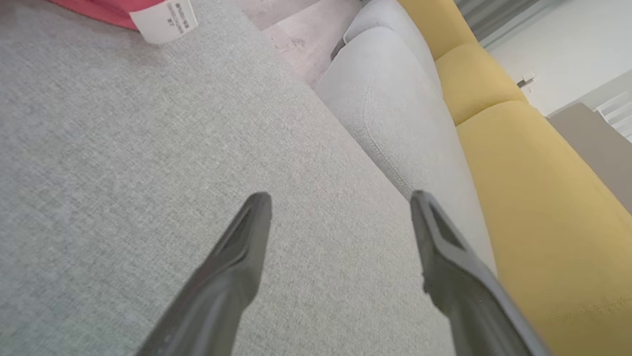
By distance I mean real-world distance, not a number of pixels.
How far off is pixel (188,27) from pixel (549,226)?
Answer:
979mm
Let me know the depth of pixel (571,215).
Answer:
860mm
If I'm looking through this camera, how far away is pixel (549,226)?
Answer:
876mm
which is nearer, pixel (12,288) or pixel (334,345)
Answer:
Pixel (12,288)
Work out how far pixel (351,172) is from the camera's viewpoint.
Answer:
357mm
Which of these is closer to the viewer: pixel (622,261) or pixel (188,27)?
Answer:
Pixel (188,27)
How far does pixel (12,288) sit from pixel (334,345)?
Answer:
162mm
